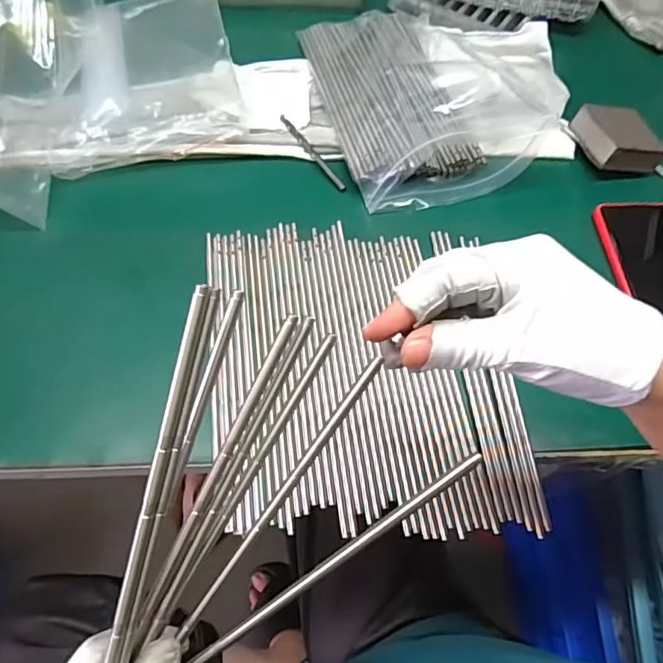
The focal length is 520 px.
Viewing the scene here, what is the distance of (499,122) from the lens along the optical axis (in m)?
0.556

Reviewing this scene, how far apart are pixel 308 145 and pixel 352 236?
11.2 cm

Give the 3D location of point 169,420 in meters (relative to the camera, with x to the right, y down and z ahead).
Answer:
(-0.064, 0.035, 0.200)

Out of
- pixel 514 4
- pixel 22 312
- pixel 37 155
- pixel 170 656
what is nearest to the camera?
pixel 170 656

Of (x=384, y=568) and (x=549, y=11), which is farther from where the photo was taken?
(x=549, y=11)

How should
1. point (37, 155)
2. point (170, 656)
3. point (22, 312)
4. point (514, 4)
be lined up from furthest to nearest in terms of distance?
point (514, 4) → point (37, 155) → point (22, 312) → point (170, 656)

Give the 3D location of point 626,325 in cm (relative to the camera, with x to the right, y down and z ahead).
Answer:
(12.7, -0.3, 23.7)

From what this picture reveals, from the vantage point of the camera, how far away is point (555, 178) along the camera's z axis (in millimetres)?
559

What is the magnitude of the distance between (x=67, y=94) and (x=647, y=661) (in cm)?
91.1

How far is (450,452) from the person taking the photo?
39.6 cm

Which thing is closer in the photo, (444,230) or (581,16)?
(444,230)

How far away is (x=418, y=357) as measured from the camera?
9.21 inches

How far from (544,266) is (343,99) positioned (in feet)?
1.261

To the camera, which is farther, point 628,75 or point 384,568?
point 628,75

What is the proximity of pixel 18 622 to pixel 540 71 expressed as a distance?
2.612 ft

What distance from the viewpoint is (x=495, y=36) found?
0.613 metres

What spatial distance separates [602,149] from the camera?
52.0cm

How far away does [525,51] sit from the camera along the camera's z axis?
0.606 metres

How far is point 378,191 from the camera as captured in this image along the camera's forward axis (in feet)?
1.594

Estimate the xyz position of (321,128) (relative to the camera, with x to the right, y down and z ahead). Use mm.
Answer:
(-12, -206, 536)

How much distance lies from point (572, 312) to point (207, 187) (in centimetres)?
39.2

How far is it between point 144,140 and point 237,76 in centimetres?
13.9

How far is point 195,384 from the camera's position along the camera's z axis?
0.204m
